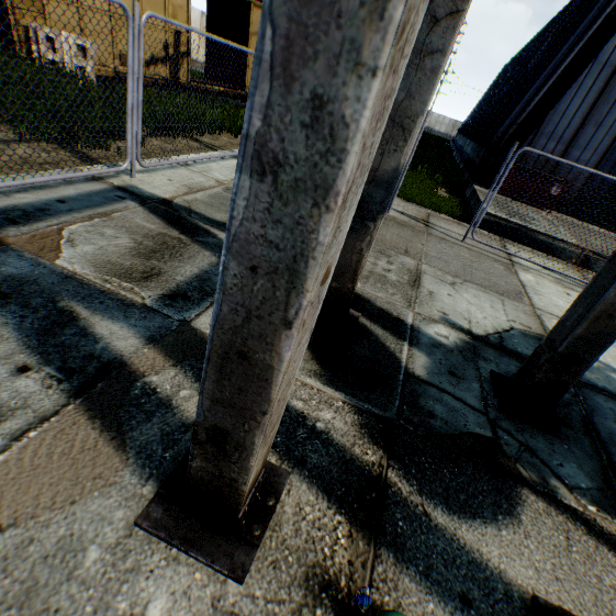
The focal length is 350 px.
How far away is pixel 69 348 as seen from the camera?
2587 millimetres

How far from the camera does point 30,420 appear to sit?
82.8 inches

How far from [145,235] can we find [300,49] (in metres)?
3.93

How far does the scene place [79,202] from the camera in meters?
4.42

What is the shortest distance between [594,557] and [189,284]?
388cm

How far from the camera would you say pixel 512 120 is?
1477 cm

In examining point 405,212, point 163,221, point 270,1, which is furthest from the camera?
point 405,212

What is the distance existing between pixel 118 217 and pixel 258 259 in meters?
4.08

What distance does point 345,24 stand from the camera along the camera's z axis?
2.38 feet

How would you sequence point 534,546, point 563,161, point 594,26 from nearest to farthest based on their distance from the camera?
1. point 534,546
2. point 563,161
3. point 594,26

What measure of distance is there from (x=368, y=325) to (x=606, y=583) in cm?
261

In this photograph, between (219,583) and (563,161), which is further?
(563,161)

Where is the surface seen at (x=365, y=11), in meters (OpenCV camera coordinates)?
(0.12, -0.61, 0.71)

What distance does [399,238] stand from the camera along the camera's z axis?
680 centimetres

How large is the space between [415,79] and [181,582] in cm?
331

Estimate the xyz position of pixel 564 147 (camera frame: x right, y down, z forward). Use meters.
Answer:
(9.86, -6.16, 12.96)

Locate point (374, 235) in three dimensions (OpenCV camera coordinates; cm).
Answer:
(60, -65, 307)

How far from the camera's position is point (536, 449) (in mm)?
3010

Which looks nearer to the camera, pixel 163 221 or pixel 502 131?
pixel 163 221

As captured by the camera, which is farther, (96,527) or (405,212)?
(405,212)

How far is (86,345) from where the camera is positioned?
8.70 ft

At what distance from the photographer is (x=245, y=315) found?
117cm

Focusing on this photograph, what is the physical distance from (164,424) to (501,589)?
2218mm
